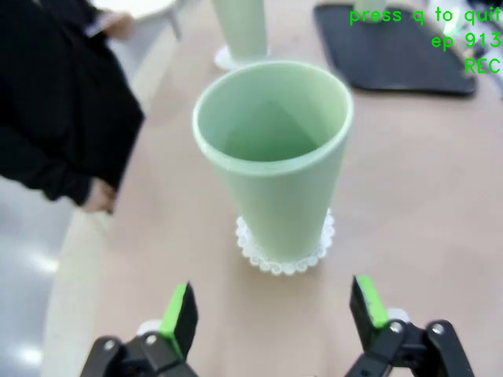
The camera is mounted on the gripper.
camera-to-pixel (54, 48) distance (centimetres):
39.8
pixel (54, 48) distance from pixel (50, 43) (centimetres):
1.4
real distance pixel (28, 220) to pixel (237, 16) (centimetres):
167.4
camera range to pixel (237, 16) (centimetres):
36.4
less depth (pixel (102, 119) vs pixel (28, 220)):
pixel (102, 119)
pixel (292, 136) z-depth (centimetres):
20.9
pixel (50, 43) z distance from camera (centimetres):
38.7
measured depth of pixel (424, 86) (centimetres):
35.8
